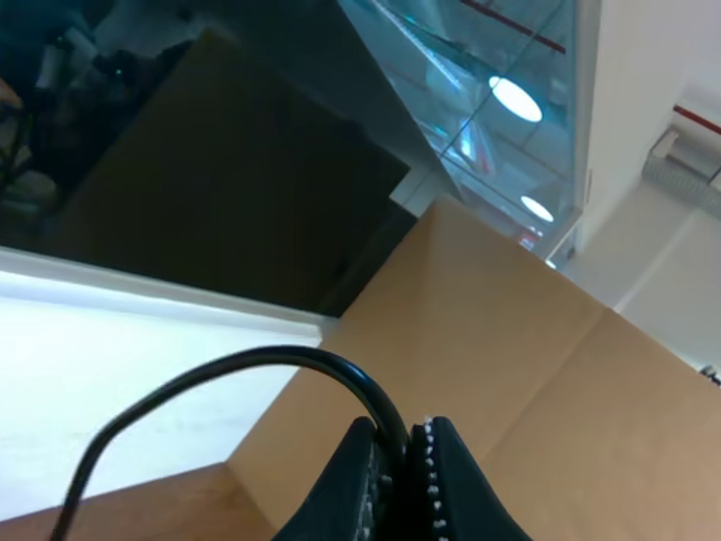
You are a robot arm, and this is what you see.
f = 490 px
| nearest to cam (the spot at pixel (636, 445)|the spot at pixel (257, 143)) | spot at pixel (257, 143) |
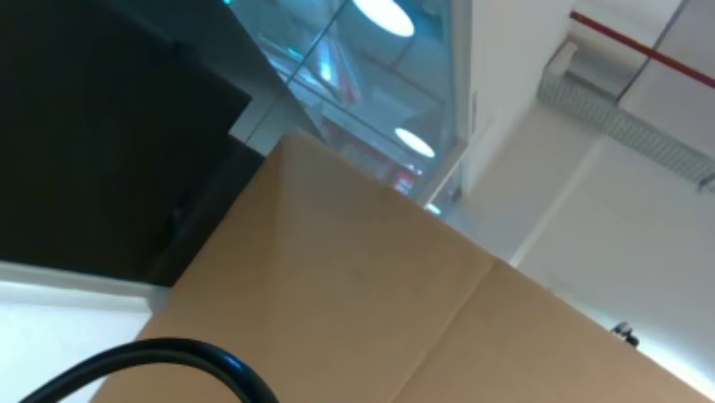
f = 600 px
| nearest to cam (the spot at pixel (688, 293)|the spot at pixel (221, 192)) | spot at pixel (221, 192) |
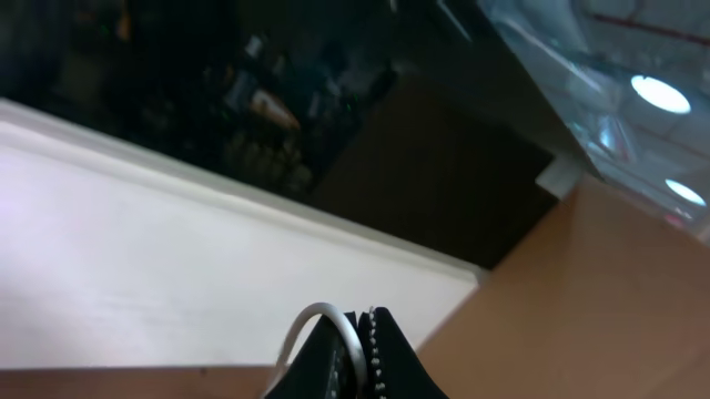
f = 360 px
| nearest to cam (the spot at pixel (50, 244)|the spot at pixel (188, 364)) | spot at pixel (50, 244) |
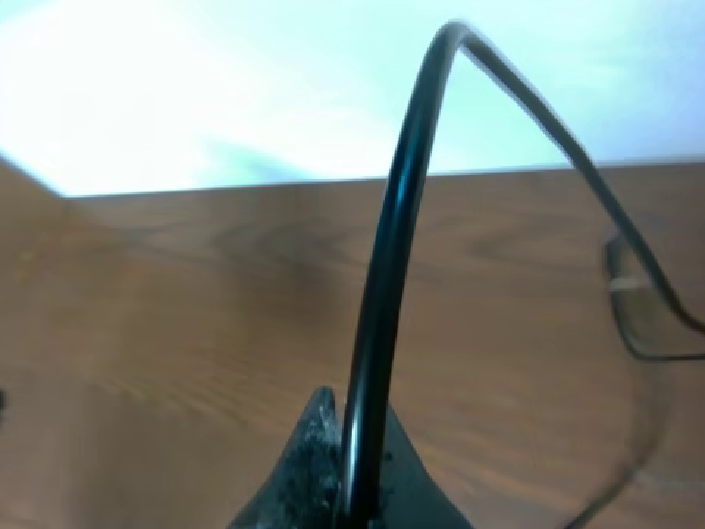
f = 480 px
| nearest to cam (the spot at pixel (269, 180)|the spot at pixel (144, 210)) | spot at pixel (269, 180) |
